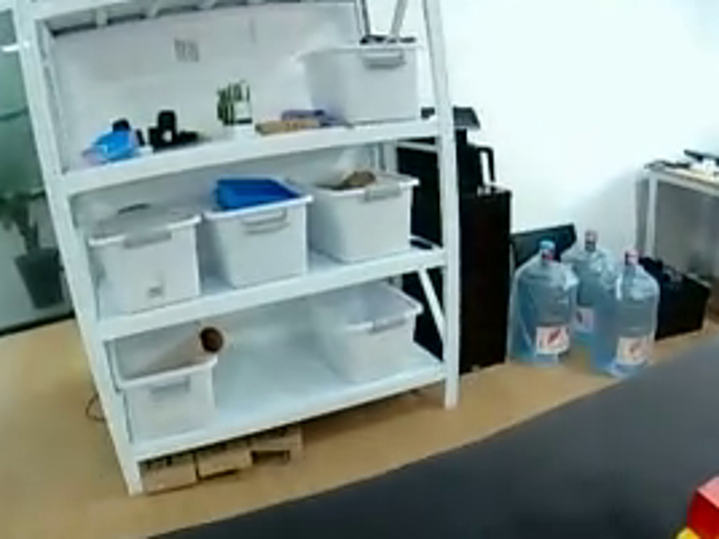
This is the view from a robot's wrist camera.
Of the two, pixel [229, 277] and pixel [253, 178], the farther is pixel [253, 178].
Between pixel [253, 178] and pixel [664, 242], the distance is 2.3 metres.
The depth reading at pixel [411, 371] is 1.9 metres.
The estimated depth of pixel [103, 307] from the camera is 1.5 metres.
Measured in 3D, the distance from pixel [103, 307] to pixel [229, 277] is 0.4 metres.
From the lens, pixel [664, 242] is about 2.9 metres away.
